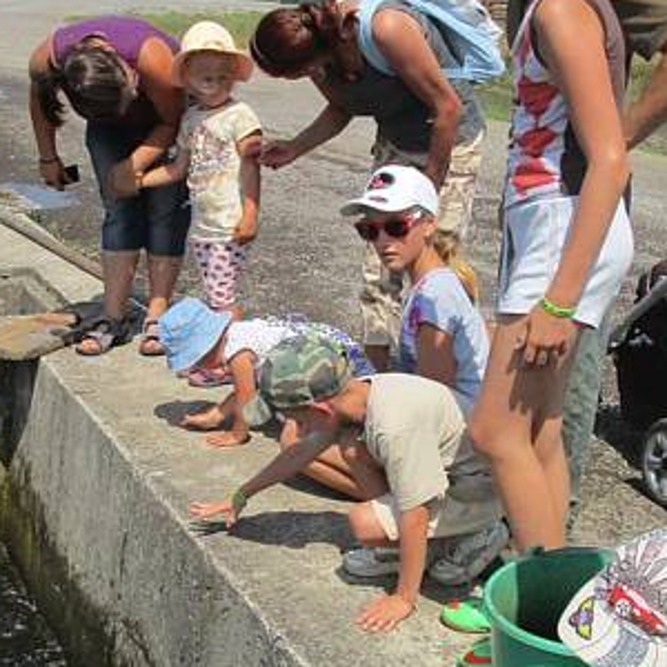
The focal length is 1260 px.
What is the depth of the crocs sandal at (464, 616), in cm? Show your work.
Edges: (438, 616), (488, 616)
True size: about 13.1 cm
Apparent size = 488 - 438 = 50 px
Depth = focal length * true size / apparent size = 1260 * 13.1 / 50 = 330.1 cm
